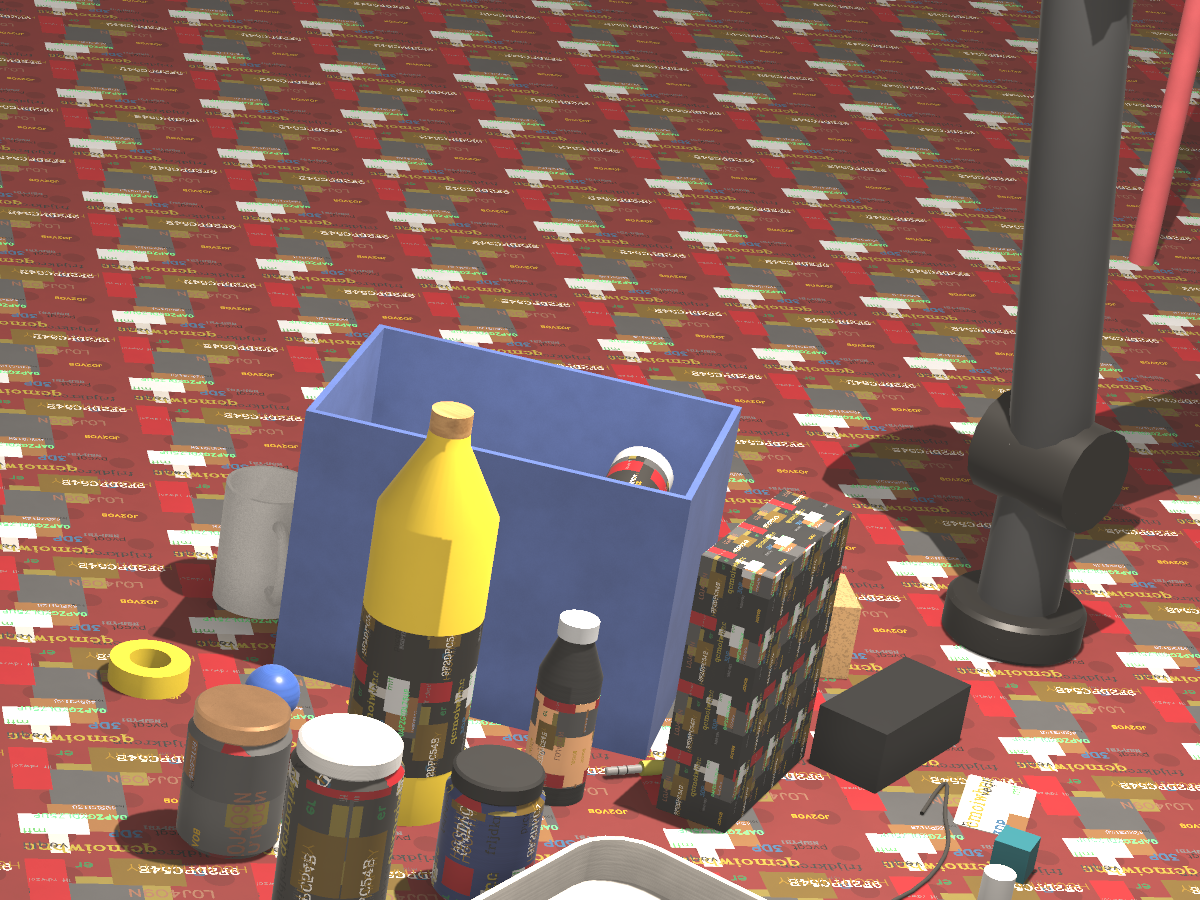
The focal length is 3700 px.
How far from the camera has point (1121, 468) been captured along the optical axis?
3061 millimetres

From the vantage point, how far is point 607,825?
8.938 ft

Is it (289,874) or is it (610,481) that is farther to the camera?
(610,481)

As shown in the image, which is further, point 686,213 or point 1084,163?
point 686,213

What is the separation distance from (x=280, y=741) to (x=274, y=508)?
36.7cm

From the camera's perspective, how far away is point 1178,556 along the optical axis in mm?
3339

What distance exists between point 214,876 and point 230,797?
0.185ft

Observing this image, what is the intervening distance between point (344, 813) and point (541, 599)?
1.271 ft

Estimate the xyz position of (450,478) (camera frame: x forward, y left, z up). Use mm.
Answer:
(2589, 105, -20)

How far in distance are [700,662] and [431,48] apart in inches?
71.46

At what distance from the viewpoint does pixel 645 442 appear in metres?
2.945

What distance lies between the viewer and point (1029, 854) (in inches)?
107.39

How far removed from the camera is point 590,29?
14.933 ft

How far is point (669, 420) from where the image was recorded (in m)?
2.934

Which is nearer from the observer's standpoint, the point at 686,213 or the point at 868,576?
the point at 868,576

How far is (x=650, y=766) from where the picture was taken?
2.798m

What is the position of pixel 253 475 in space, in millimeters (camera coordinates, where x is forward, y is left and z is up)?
(2968, 278, -20)
